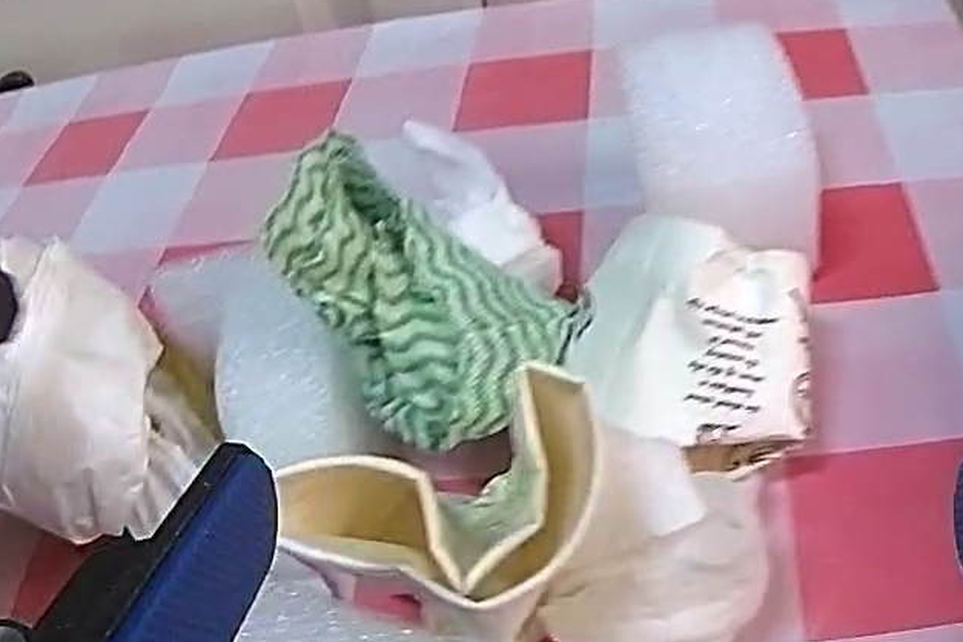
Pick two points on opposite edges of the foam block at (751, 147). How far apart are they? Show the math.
Actual span ~ 5.2 cm
Endpoints: (636, 171), (815, 134)
Span in pixels = sqrt((815 - 636)**2 + (171 - 134)**2) = 183 px
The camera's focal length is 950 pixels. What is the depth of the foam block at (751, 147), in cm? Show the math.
Depth = focal length * actual span / span in pixels = 950 * 5.2 / 183 = 27.0 cm
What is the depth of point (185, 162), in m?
0.398
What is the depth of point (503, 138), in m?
0.378
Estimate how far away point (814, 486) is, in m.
0.239
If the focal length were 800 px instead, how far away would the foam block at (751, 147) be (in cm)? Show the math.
Depth = focal length * actual span / span in pixels = 800 * 5.2 / 183 = 22.7 cm
